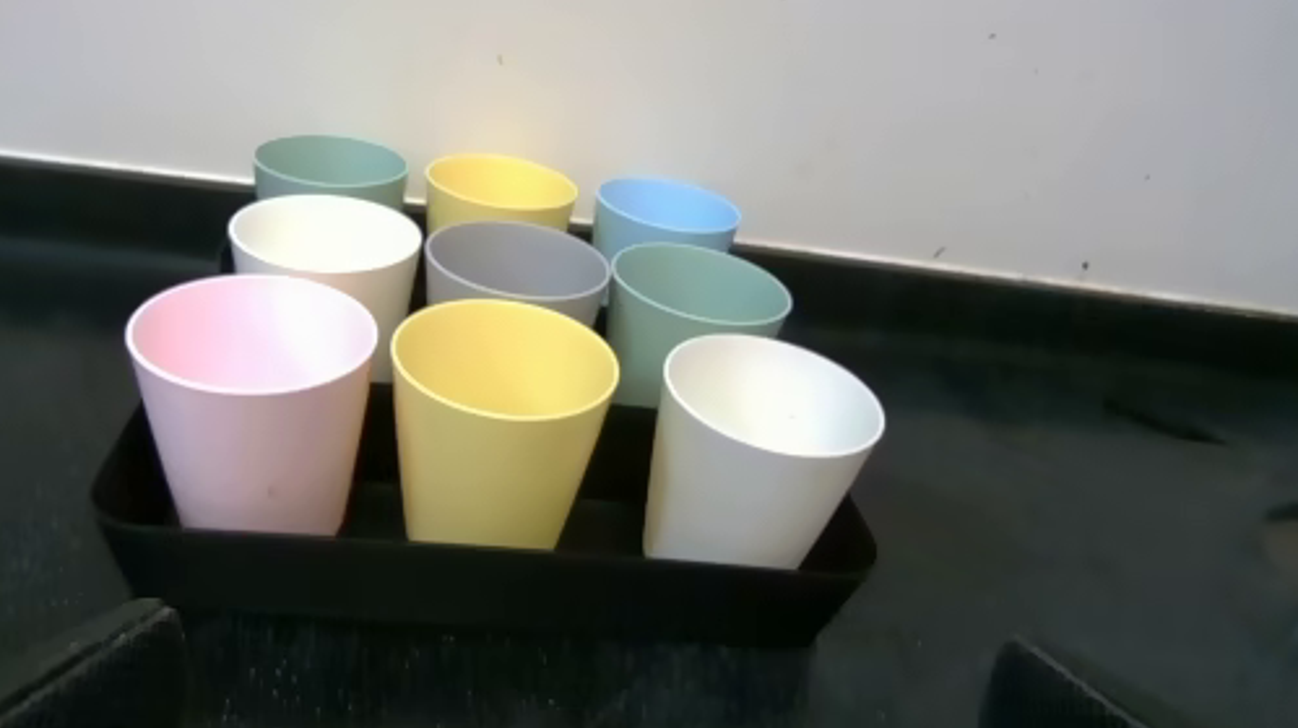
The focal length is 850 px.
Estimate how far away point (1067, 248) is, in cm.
52.1
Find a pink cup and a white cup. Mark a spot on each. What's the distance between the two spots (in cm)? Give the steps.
Pink cup: at (251, 344), depth: about 29.3 cm
White cup: at (771, 417), depth: about 30.4 cm
Gap in the image plane: about 18.5 cm
Depth gap = 30.4 - 29.3 = 1.1 cm
Total distance = sqrt(gap in the image plane^2 + depth gap^2) = sqrt(18.5^2 + 1.1^2) = 18.5 cm
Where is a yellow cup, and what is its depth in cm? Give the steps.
Pixel: (503, 370)
Edges: (504, 302), (504, 544)
Apparent span = 544 - 302 = 242 px
Physical span: about 8.4 cm
Depth = focal length * physical span / apparent span = 850 * 8.4 / 242 = 29.5 cm
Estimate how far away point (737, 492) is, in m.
0.261
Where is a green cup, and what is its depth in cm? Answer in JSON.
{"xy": [729, 287], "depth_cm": 37.5}
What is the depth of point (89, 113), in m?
0.448
